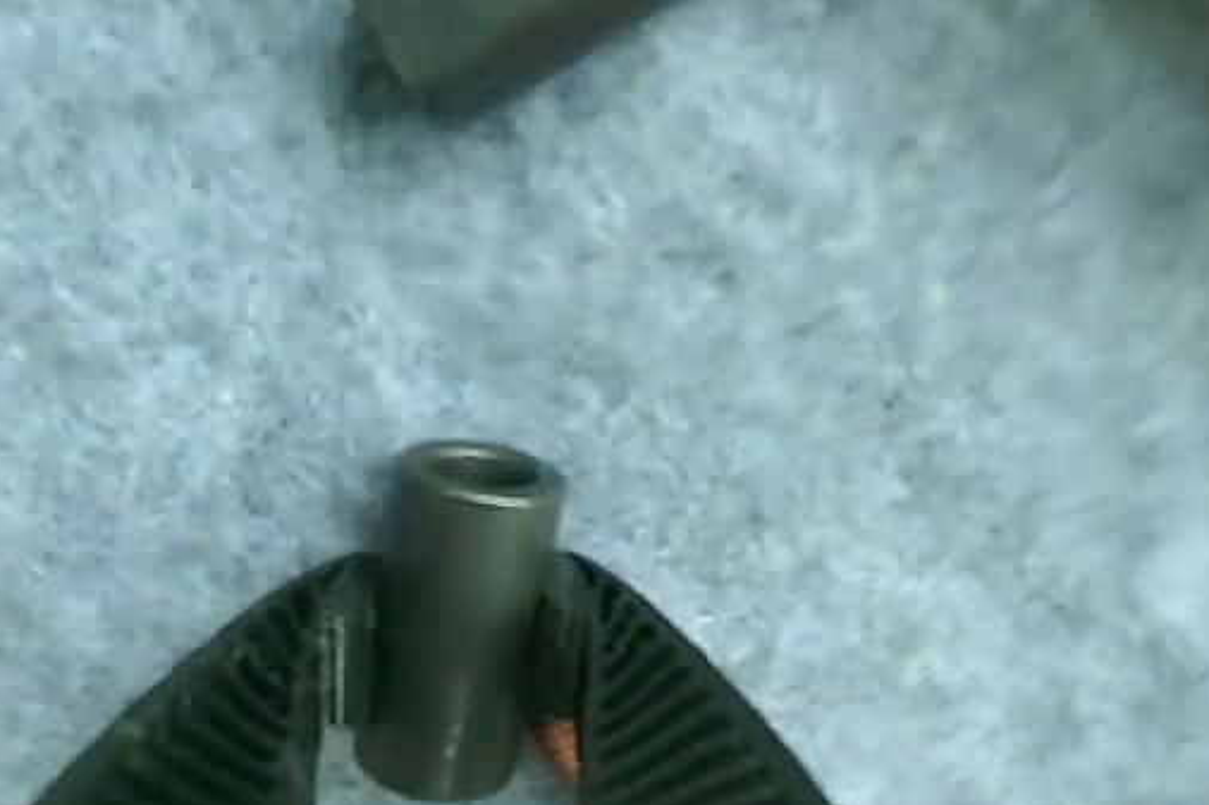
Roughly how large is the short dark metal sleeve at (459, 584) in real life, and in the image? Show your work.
Actual size ≈ 3.7 cm
Opposite edges: (423, 800), (483, 444)
Size in the image = √((483 − 423)² + (800 − 444)²) = 361 px
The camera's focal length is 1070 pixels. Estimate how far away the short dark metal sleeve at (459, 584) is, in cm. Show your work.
Distance from the camera = focal length × actual size ÷ size in the image = 1070 × 3.7 ÷ 361 = 11.0 cm
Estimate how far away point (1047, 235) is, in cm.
10.9
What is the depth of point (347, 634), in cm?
10.8
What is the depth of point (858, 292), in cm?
11.1
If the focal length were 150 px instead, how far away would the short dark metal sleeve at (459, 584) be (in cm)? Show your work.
Distance from the camera = focal length × actual size ÷ size in the image = 150 × 3.7 ÷ 361 = 1.5 cm
